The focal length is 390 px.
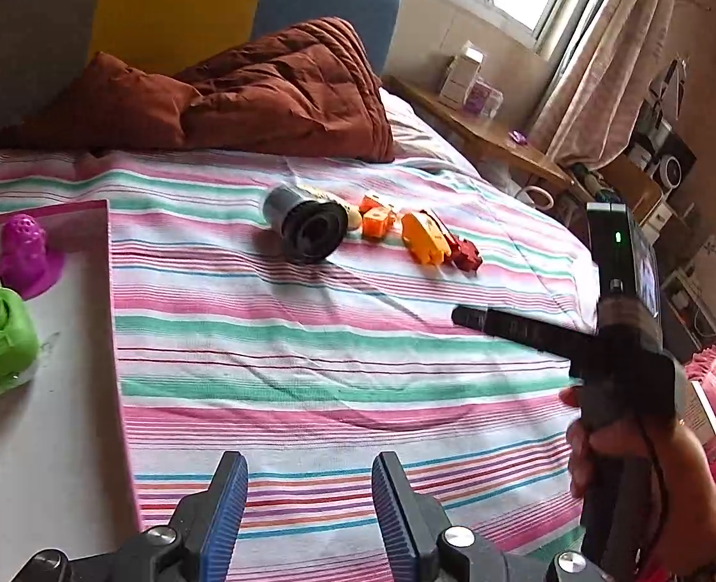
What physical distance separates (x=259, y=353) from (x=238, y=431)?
0.06 meters

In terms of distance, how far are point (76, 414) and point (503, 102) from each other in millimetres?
1804

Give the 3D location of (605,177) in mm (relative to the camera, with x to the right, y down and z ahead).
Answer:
(1255, -619, 1647)

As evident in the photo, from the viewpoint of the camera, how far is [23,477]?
0.387 ft

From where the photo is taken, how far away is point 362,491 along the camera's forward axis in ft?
0.62

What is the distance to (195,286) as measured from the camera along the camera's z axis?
0.25 meters

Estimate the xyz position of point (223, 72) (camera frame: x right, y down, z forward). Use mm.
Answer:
(-205, -372, 551)

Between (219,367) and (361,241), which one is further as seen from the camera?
(361,241)

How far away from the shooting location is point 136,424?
0.545 ft

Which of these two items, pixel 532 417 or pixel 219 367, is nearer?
pixel 219 367

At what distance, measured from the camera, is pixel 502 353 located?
34.1 cm

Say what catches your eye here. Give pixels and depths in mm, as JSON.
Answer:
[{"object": "rust-brown quilt", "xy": [254, 96], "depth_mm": 413}]

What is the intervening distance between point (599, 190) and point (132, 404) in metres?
1.89

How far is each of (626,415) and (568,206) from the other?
71.32 inches

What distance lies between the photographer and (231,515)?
8.5 centimetres

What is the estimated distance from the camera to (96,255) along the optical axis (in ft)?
0.77

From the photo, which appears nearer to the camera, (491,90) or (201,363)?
(201,363)

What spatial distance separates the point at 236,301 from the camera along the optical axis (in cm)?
26.0
